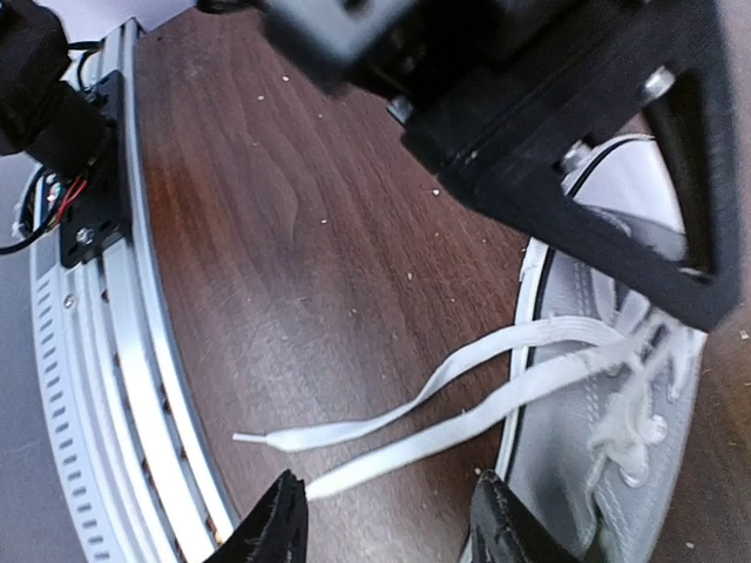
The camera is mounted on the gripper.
Tell me how much farther the gripper must advance to line up with the metal rail at (105, 386). I need it in m. Leave out the unit.
Answer: 0.093
Should you shift left or right to be lined up with the metal rail at (105, 386)?
Answer: left
